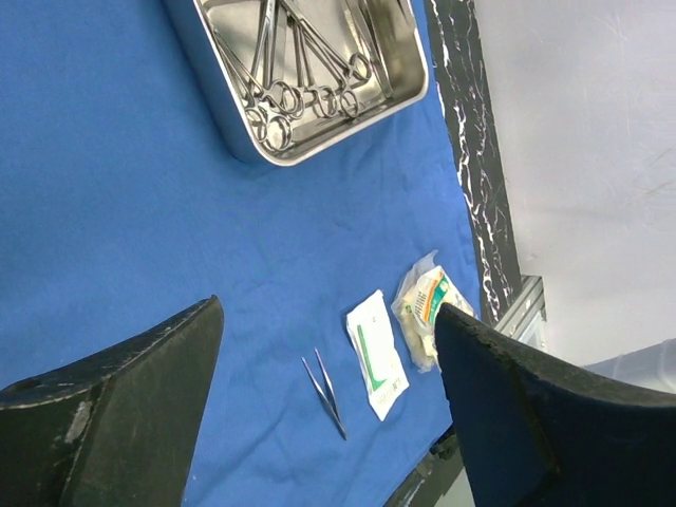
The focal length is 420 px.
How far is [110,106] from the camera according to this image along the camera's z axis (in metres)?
0.253

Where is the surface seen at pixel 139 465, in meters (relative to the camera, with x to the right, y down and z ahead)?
(-0.041, 0.045, 0.088)

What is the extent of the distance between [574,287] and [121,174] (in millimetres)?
746

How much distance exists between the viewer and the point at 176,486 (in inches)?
4.28

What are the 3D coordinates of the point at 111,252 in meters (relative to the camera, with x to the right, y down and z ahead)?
(-0.135, -0.002, 0.254)

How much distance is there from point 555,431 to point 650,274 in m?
0.742

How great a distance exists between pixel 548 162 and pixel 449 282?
1.131 ft

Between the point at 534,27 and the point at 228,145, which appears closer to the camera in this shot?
the point at 228,145

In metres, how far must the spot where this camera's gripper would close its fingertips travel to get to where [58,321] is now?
0.176

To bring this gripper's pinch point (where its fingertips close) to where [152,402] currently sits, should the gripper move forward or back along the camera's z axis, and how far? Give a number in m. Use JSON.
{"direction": "back", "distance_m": 0.055}

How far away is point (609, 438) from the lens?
0.055 m

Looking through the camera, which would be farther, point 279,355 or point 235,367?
point 279,355

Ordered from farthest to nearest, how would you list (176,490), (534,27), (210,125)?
(534,27), (210,125), (176,490)

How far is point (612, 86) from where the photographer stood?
1.874ft

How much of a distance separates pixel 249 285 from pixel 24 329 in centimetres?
14.5

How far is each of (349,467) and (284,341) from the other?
160mm

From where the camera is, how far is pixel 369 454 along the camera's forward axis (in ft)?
1.399

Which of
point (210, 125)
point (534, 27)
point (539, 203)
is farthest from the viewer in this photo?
point (539, 203)

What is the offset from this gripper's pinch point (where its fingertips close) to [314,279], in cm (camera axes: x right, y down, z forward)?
(-1.3, 0.2, 22.0)

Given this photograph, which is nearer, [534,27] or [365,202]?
[365,202]

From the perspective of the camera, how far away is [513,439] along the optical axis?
83 millimetres

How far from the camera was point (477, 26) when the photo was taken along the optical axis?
62.4cm

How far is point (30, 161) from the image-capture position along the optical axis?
0.224 m

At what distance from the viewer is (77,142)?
9.46 inches

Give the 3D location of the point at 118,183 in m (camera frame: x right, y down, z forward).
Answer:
(-0.132, -0.045, 0.256)

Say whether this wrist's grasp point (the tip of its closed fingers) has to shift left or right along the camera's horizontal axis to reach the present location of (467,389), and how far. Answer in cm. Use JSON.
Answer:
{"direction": "right", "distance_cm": 3.9}

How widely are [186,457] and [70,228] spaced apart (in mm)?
180
